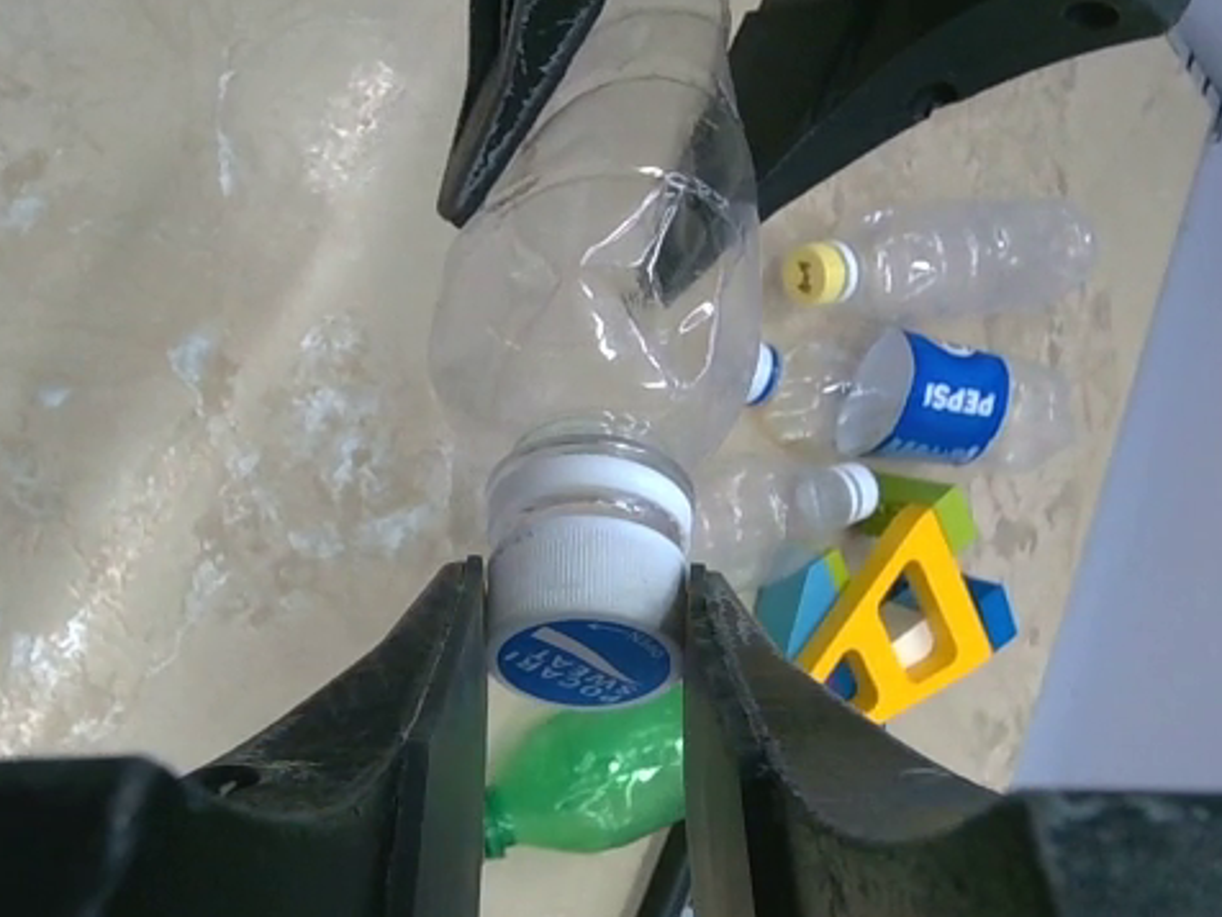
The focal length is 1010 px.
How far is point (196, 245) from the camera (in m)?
0.358
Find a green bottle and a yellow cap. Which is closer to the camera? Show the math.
Green bottle: at (591, 779), depth ≈ 40.2 cm
Yellow cap: at (820, 270), depth ≈ 47.4 cm
Compare the depths: 40.2 < 47.4
Closer: green bottle
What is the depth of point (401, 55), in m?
0.399
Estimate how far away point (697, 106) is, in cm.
17.6
